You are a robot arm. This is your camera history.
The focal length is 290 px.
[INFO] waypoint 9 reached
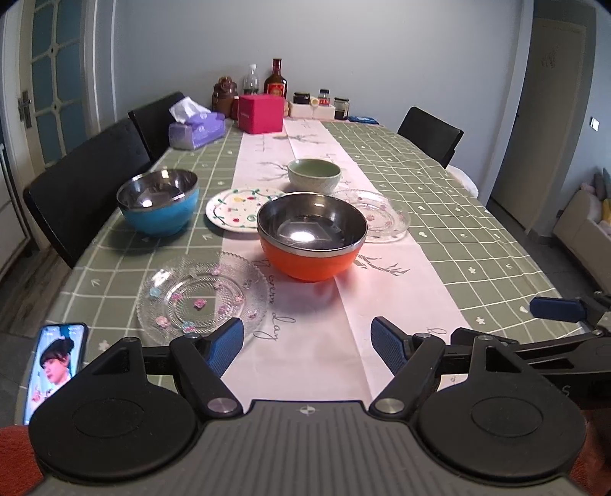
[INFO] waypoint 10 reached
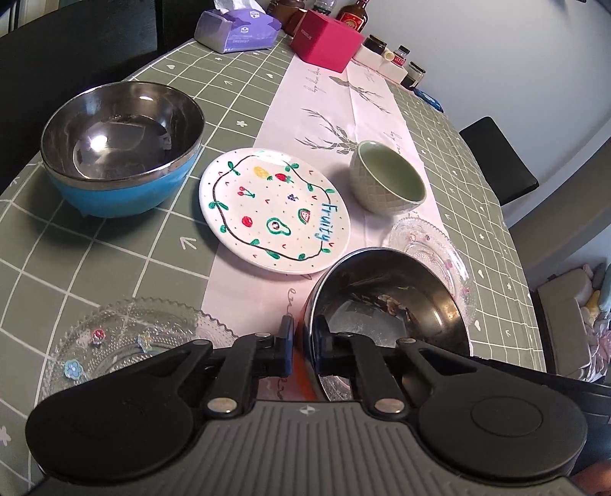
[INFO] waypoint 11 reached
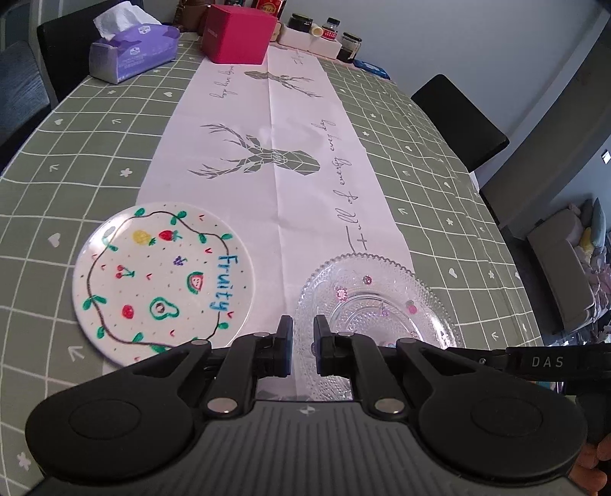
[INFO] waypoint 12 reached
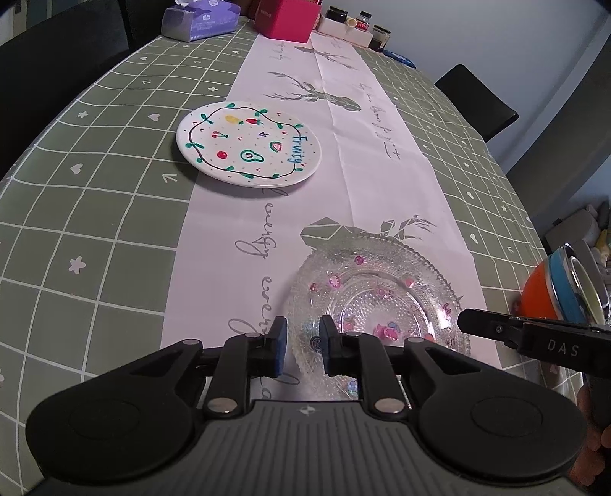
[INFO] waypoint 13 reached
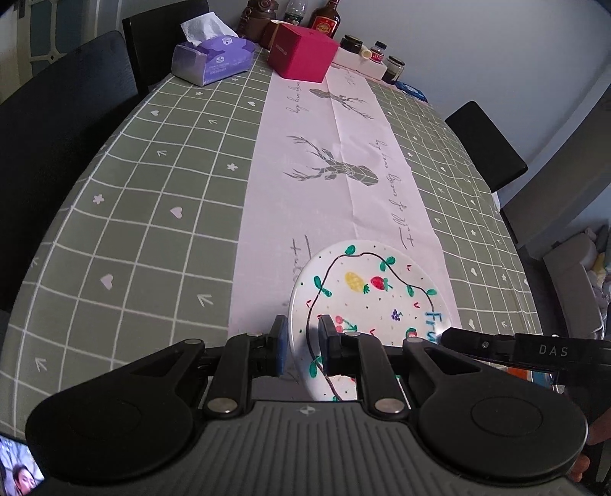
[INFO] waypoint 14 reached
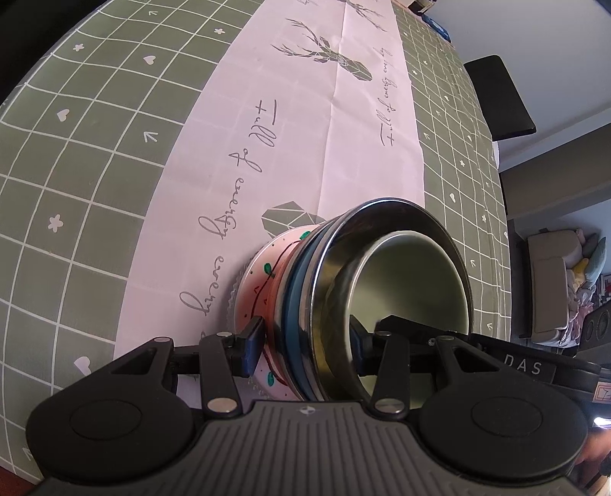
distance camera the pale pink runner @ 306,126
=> Approximately 11.2 in
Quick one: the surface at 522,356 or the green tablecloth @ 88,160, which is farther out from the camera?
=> The green tablecloth @ 88,160
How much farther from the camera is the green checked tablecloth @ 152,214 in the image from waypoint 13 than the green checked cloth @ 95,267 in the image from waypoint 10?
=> 4.1 in
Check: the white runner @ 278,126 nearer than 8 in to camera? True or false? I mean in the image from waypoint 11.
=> False
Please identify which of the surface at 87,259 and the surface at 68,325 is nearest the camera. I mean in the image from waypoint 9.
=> The surface at 68,325
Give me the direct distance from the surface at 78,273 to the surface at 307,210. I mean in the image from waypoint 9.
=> Approximately 13.4 in
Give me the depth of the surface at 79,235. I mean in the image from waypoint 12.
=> Approximately 6.4 in
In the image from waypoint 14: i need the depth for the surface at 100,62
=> Approximately 7.3 in
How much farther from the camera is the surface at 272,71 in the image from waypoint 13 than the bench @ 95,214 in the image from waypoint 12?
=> 16.0 in
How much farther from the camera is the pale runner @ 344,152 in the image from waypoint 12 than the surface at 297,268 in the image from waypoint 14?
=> 7.4 in
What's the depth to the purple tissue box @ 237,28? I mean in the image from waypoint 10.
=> Approximately 15.3 in
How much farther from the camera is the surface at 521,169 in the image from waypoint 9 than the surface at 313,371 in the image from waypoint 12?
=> 77.6 in
